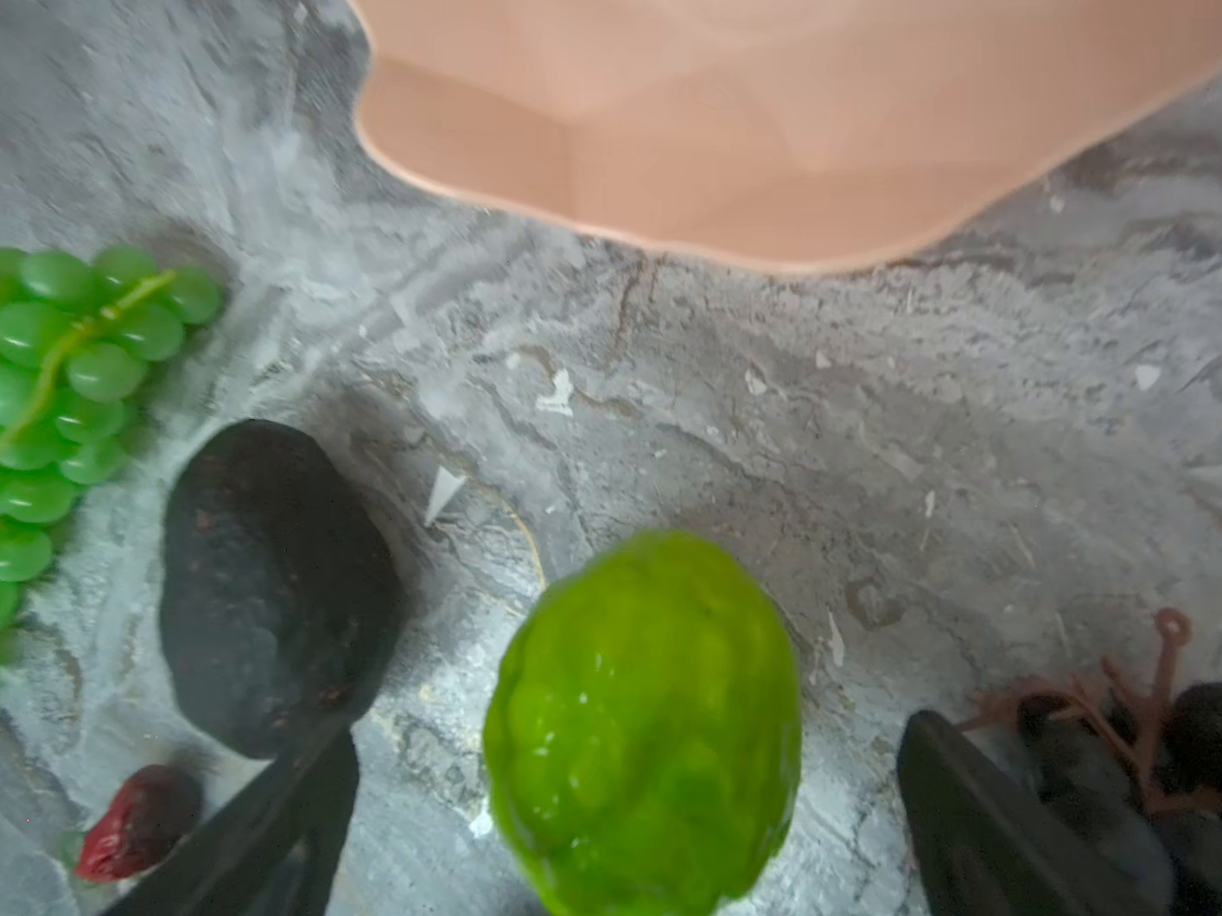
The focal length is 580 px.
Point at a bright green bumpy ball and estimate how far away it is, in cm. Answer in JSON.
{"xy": [642, 726], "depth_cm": 10.1}
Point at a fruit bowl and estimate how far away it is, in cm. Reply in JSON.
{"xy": [769, 89], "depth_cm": 16.2}
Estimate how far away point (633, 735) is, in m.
0.100
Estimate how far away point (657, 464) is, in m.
0.173
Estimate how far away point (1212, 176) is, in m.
0.144
